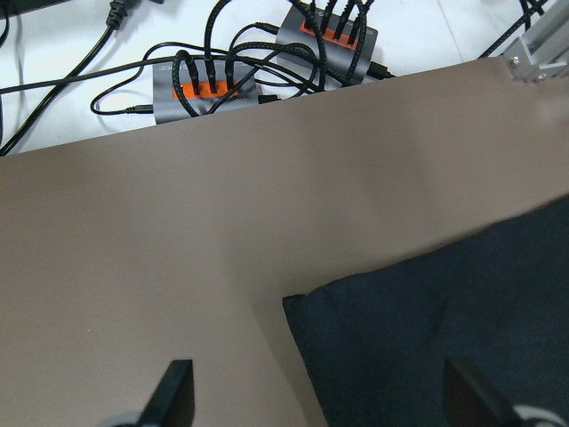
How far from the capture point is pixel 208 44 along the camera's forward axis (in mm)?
347

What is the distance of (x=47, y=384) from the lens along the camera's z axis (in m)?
0.267

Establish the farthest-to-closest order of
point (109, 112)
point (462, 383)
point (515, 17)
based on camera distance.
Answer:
1. point (515, 17)
2. point (109, 112)
3. point (462, 383)

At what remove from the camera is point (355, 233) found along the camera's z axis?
317mm

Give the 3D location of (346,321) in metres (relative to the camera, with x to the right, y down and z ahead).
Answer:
(0.043, 0.074, 0.290)

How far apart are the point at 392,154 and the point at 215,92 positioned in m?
0.172

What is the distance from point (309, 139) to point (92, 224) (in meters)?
0.179

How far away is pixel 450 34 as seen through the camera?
45.1 centimetres

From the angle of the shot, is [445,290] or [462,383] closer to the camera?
[462,383]

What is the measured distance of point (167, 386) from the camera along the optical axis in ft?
0.375

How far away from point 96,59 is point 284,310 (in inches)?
12.34

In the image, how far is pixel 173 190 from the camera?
0.316 metres

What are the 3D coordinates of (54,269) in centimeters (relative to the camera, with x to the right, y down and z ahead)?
(-16.3, 3.8, 29.2)

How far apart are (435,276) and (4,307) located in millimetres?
305

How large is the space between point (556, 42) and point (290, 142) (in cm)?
21.7

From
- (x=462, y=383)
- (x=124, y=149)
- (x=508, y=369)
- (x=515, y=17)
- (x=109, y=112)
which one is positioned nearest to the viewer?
(x=462, y=383)

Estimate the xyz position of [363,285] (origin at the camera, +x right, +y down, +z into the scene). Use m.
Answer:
(0.057, 0.050, 0.299)

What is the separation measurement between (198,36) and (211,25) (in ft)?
0.312

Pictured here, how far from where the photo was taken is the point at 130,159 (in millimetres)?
320

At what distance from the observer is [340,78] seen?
0.370 metres

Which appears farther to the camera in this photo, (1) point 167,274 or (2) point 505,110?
(2) point 505,110

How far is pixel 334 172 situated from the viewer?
0.329 meters

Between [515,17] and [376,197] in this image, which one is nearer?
[376,197]
